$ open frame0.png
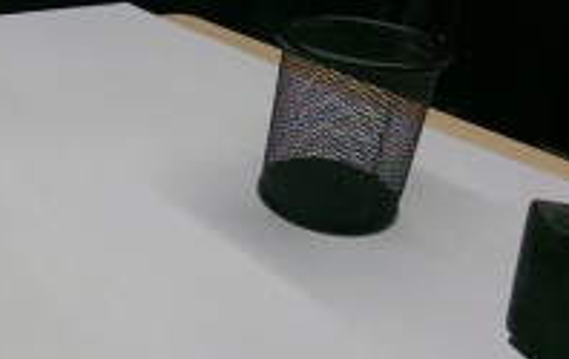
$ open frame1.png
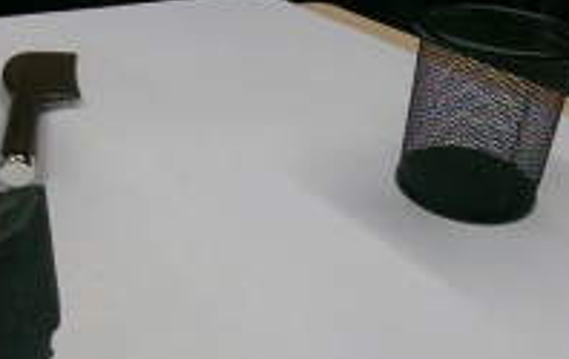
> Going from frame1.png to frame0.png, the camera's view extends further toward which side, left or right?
Right
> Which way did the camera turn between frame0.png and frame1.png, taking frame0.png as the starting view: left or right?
Left
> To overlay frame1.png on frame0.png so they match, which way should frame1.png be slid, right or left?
Left
